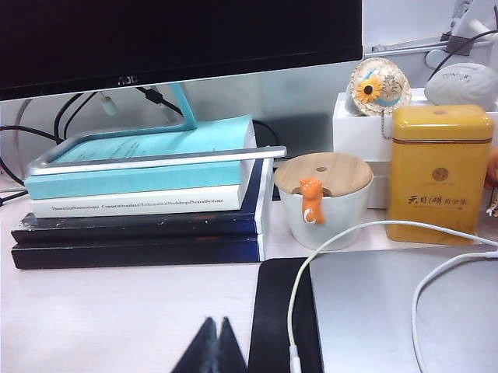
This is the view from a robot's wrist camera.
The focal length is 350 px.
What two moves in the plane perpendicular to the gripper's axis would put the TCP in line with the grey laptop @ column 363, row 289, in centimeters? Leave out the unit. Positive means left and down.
-10.1, 15.4

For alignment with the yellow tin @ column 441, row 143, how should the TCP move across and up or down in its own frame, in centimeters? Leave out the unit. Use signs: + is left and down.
-17.9, 5.8

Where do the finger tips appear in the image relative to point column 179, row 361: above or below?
above

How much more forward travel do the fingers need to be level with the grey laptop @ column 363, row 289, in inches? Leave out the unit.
6.0

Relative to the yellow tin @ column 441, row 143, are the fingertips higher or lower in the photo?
lower

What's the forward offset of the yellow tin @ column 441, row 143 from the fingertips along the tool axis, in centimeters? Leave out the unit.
24.4

